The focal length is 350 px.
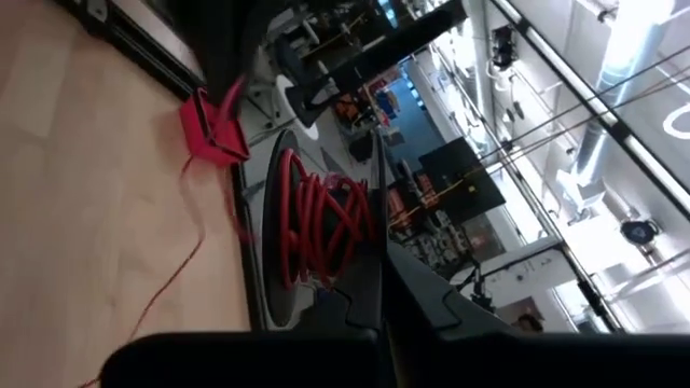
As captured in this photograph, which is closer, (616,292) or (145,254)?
(145,254)

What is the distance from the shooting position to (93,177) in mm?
390

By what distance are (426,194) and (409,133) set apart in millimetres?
2191

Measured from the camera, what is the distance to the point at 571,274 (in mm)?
3833

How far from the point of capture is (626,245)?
376.2 cm

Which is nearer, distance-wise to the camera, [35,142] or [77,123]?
[35,142]

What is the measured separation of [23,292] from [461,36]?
5.33 metres

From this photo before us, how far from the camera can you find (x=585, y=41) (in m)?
3.22

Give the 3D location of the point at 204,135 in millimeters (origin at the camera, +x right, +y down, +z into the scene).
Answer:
(-233, -99, 567)

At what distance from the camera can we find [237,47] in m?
0.18

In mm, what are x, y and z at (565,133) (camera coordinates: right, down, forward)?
(2523, -729, 4027)

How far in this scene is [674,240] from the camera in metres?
3.34

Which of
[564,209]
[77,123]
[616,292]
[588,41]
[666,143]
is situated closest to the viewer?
[77,123]

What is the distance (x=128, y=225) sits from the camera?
15.92 inches

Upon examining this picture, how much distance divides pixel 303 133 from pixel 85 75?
1413 mm

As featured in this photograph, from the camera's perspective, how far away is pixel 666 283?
347.4 cm

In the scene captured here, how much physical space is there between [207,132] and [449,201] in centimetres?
224.6
